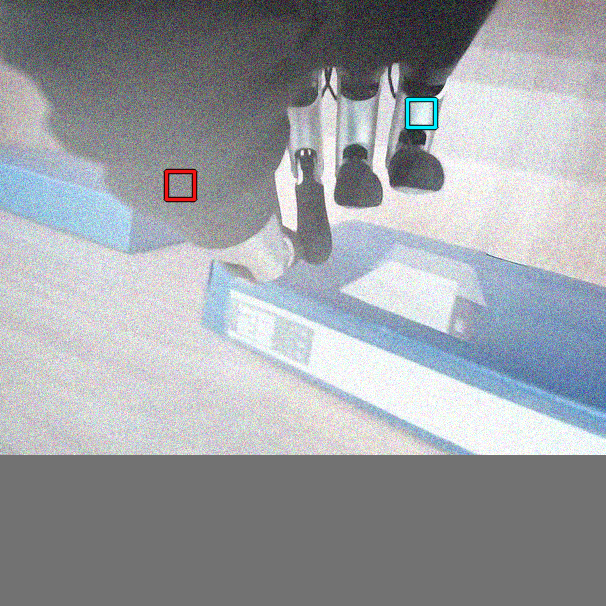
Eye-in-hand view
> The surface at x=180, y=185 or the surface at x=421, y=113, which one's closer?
the surface at x=180, y=185
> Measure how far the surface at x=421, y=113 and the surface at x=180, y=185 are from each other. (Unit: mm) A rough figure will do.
105 mm
